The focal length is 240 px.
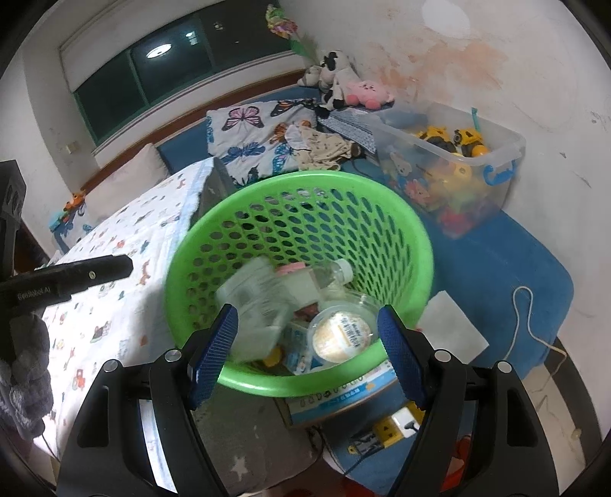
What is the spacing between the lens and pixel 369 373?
1.087ft

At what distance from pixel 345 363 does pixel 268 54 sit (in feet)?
7.38

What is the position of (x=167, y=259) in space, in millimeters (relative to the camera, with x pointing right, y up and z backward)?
(-186, -17, -275)

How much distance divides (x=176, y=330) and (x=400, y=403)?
1.223ft

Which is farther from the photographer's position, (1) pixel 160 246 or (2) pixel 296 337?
(1) pixel 160 246

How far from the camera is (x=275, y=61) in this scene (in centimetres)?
150.3

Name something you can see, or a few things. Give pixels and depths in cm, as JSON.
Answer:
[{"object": "bright green basket", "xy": [382, 214], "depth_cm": 26.1}, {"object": "butterfly-patterned pillow", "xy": [248, 142], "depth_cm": 107.8}, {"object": "pink plush", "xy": [369, 92], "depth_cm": 86.1}]

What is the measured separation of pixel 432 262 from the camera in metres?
0.17

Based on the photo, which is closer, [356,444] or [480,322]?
[356,444]

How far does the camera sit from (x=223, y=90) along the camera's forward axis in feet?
5.01

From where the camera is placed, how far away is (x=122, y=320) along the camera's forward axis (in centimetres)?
21.7

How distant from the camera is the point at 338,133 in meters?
1.04

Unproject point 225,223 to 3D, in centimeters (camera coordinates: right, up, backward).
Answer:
(-11.0, 3.1, -30.5)

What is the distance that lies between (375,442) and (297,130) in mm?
1166

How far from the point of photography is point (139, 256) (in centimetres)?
30.7

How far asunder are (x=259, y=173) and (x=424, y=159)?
770mm

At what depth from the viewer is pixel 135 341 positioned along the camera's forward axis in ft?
0.62

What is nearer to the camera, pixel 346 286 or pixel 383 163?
pixel 346 286
